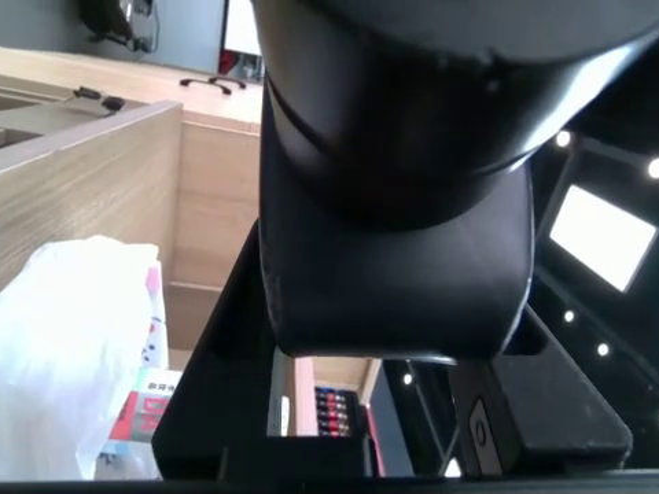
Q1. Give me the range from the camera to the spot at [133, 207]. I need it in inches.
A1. In this image, the depth of the spot at [133, 207] is roughly 22.2 in.

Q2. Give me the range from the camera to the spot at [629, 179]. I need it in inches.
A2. In this image, the depth of the spot at [629, 179] is roughly 119.4 in.

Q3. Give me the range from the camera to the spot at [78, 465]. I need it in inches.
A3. In this image, the depth of the spot at [78, 465] is roughly 9.5 in.

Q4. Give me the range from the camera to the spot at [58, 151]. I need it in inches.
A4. In this image, the depth of the spot at [58, 151] is roughly 13.1 in.

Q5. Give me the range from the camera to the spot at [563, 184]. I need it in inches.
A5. In this image, the depth of the spot at [563, 184] is roughly 139.5 in.

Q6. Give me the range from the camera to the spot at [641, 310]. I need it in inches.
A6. In this image, the depth of the spot at [641, 310] is roughly 109.4 in.

